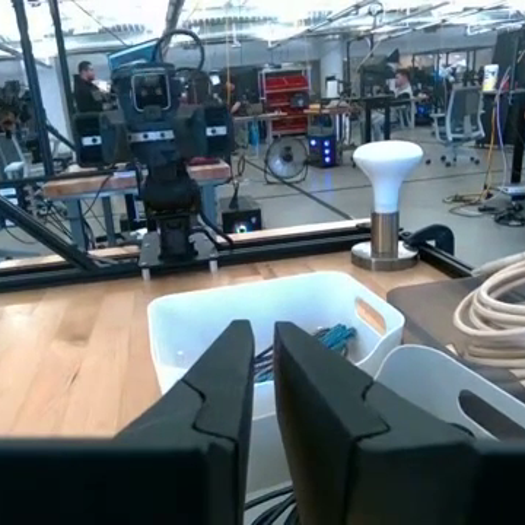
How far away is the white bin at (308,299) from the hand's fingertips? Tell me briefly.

Around 37.9 centimeters, I'd say.

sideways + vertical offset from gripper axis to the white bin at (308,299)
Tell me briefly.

Go 7.8 centimeters right and 14.8 centimeters down.

